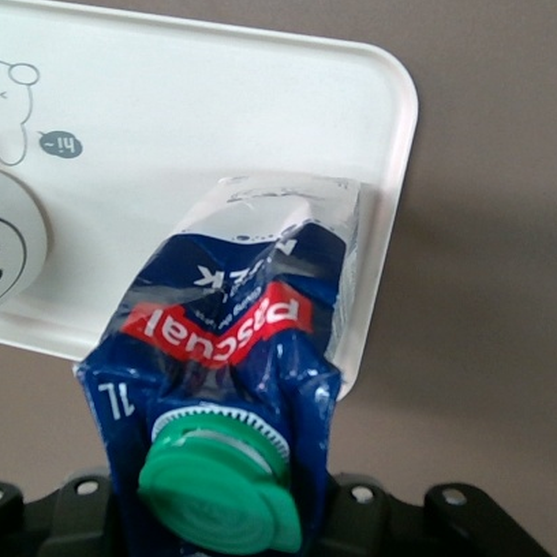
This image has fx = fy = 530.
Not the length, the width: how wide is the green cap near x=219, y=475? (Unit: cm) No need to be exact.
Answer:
3 cm
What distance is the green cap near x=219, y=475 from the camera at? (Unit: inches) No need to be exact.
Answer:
4 in
